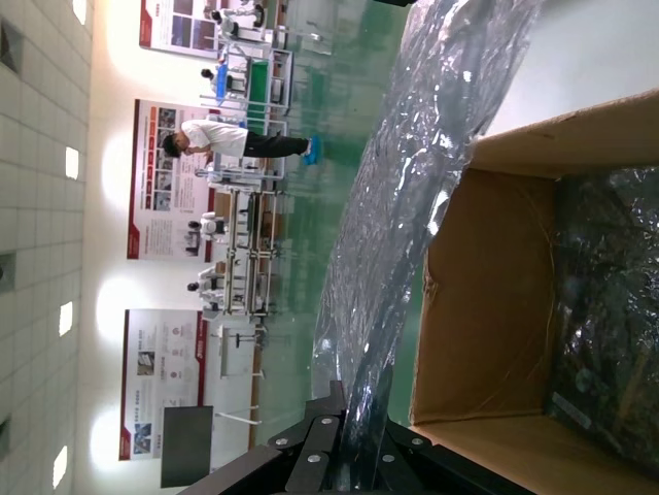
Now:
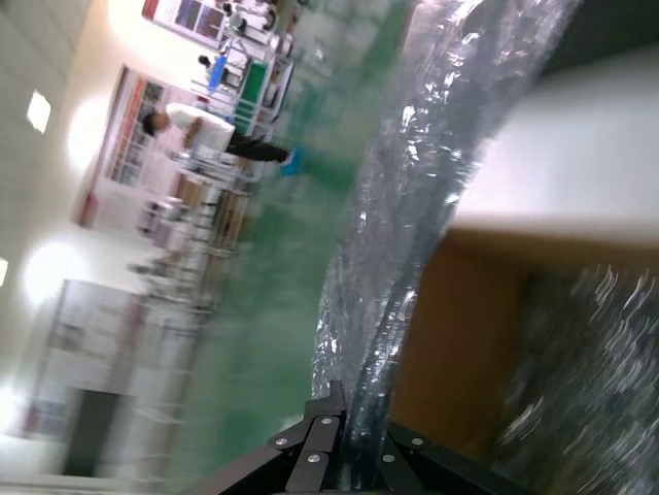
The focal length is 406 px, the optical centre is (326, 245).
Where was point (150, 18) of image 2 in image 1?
[148, 46]
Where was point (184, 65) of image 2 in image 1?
[190, 83]
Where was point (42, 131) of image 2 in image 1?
[76, 179]
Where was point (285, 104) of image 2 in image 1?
[293, 95]
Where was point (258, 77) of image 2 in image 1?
[262, 76]
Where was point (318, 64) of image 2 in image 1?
[316, 46]
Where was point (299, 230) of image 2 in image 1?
[332, 216]
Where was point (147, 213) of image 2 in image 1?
[187, 233]
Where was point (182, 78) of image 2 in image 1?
[191, 96]
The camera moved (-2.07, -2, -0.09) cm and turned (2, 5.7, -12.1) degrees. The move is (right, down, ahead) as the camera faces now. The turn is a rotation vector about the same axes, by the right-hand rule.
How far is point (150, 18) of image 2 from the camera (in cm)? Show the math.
In image 1: (148, 46)
Lens distortion: small
Corrected for the turn = (148, 46) rotated by (-2, -5.7, 12.1) degrees = (148, 17)
Shift in x = 148 - 150 = -2 px, too small to triangulate
Depth ≈ 561.9 cm
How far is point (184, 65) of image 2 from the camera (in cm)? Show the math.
In image 1: (190, 83)
Lens distortion: small
Corrected for the turn = (190, 83) rotated by (-2, -5.7, 12.1) degrees = (183, 64)
Shift in x = 183 - 184 = -1 px, too small to triangulate
Depth ≈ 575.7 cm
